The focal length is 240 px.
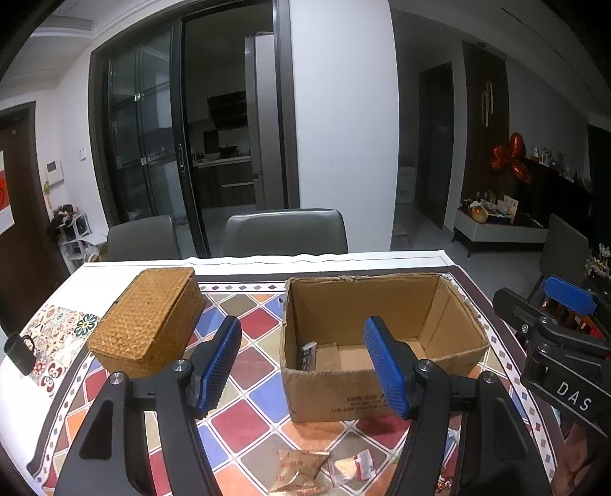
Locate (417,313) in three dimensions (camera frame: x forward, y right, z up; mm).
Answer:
(343, 186, -88)

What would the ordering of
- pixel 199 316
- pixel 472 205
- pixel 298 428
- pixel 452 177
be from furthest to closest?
1. pixel 452 177
2. pixel 472 205
3. pixel 199 316
4. pixel 298 428

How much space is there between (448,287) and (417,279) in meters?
0.05

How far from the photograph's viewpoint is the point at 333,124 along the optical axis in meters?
1.13

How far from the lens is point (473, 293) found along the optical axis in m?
0.47

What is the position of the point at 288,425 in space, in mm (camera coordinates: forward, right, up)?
(268, -20, -232)

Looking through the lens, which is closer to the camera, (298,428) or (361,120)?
(298,428)

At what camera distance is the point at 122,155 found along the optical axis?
4.133ft

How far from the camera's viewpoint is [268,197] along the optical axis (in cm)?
154.7

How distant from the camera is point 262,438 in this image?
0.25m

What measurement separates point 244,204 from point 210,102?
5.552 feet

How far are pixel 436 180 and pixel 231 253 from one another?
287.2 cm

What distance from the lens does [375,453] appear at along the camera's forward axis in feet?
0.72

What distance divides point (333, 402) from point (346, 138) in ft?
4.17

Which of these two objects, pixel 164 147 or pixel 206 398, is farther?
pixel 164 147

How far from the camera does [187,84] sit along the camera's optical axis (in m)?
2.48

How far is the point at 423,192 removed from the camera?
9.755 ft
